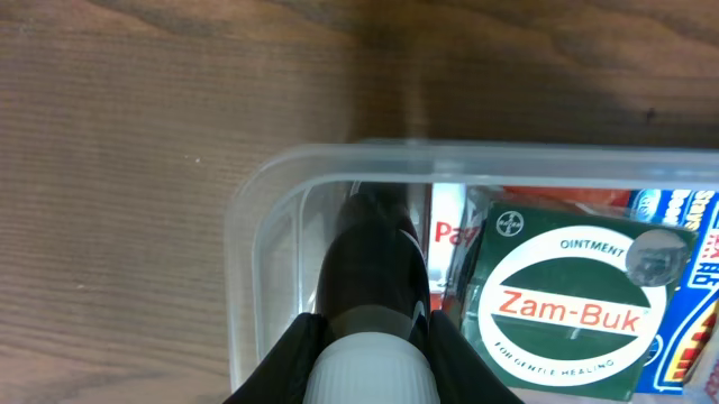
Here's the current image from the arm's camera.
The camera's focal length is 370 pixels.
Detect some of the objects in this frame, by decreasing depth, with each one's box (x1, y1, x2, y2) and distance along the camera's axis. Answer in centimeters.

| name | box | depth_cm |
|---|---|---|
| clear plastic container | [225, 143, 719, 388] | 17.5 |
| green Zam-Buk ointment box | [462, 201, 695, 401] | 13.1 |

